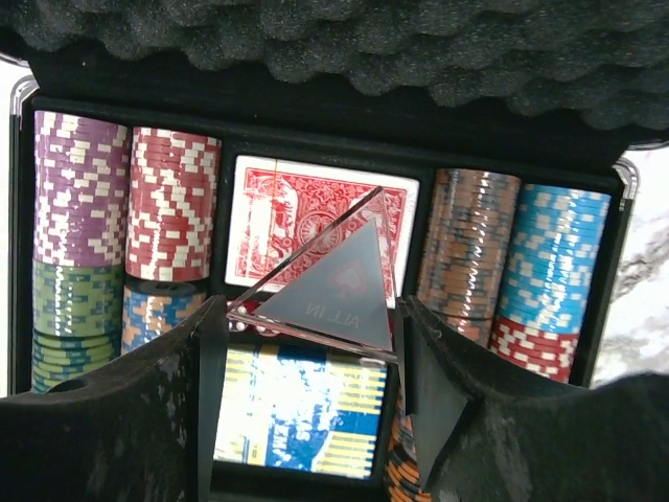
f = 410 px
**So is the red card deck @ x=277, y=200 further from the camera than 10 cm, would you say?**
Yes.

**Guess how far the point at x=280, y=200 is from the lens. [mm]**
Depth: 203 mm.

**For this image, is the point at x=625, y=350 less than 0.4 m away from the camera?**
Yes.

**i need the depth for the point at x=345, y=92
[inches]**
That's 7.0 in.

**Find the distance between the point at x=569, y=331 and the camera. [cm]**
Roughly 19.3 cm.

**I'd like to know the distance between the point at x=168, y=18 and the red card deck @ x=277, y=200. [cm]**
About 8.7 cm apart.

